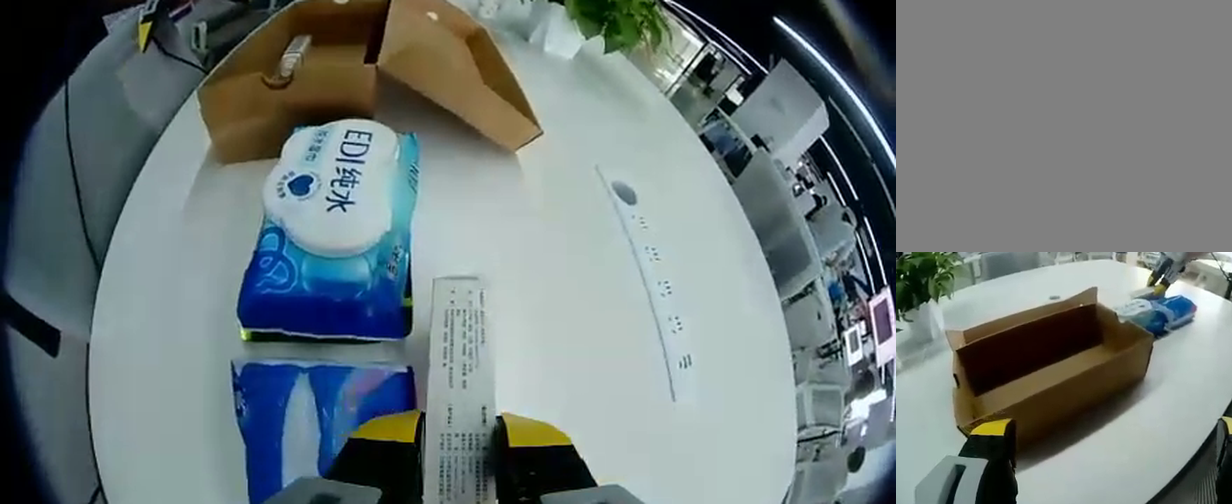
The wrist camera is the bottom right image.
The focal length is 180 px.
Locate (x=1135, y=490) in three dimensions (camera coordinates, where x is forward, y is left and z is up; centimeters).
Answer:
(18.0, -7.3, -14.3)

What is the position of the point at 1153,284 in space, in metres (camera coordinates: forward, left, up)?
(0.430, -0.253, 0.269)

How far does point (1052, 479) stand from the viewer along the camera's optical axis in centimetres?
20.8

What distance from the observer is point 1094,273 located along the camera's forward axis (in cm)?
80.9

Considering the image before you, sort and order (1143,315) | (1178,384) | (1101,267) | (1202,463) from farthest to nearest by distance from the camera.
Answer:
(1101,267)
(1143,315)
(1178,384)
(1202,463)

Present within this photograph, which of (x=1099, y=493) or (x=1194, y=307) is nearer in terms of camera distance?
(x=1099, y=493)

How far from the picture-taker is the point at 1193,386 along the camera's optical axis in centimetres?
26.5

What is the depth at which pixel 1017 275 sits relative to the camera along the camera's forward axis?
915mm

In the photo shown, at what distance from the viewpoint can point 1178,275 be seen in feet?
1.16

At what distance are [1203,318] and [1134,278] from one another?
0.45 m

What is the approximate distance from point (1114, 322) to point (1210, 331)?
1.065 feet

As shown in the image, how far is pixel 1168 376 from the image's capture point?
0.965ft

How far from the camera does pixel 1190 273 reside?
2.76 meters

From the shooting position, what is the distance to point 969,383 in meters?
0.30

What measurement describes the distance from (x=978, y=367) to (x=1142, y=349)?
0.900 feet

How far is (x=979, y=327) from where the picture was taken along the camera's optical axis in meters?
0.40

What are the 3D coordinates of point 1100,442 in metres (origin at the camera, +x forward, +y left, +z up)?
(0.235, -0.045, -0.090)

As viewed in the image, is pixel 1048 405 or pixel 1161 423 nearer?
pixel 1048 405

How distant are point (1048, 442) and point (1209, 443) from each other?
23.5 cm

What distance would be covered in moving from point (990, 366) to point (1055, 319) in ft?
0.49

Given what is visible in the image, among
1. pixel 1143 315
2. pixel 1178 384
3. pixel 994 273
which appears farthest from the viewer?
pixel 994 273

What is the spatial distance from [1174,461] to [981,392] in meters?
0.33

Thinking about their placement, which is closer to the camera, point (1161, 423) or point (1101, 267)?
point (1161, 423)
